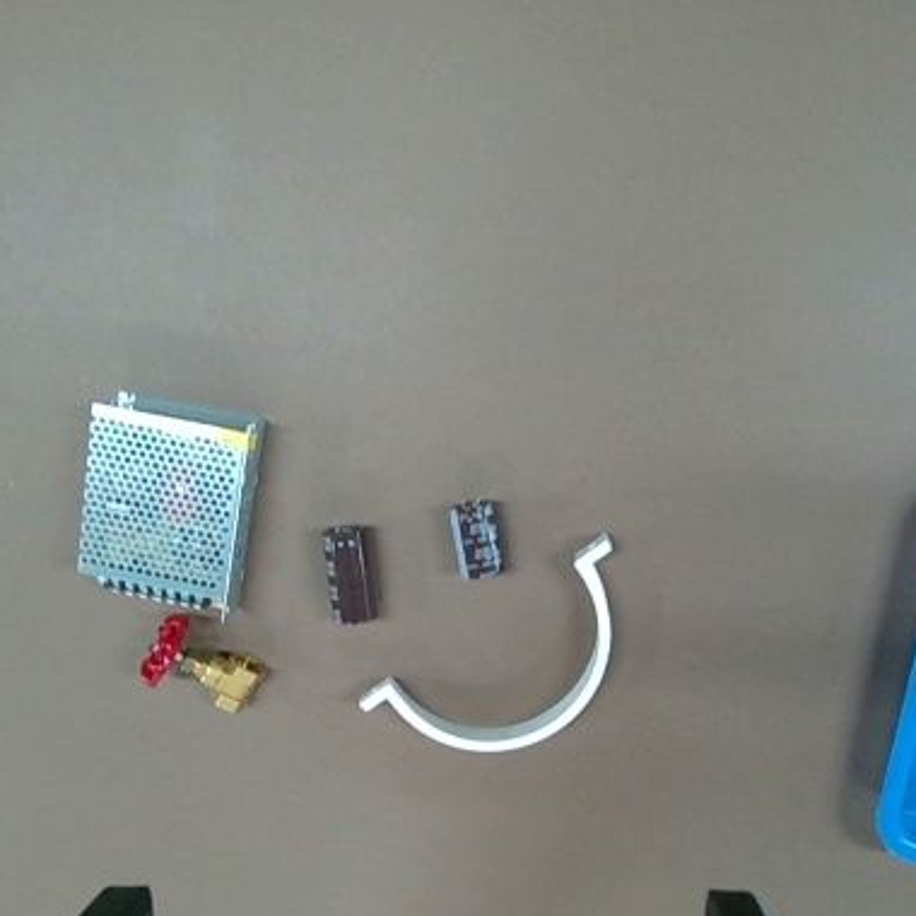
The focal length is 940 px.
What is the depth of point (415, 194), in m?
0.571
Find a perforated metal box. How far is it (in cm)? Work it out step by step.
Location: (172, 471)
Opposite edges: (85, 491), (249, 515)
Apparent size = √((249 - 85)² + (515 - 491)²) = 166 px
Real size ≈ 10.5 cm
Depth = focal length × real size / apparent size = 940 × 10.5 / 166 = 59.5 cm
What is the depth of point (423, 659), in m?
0.644
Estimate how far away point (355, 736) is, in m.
0.659
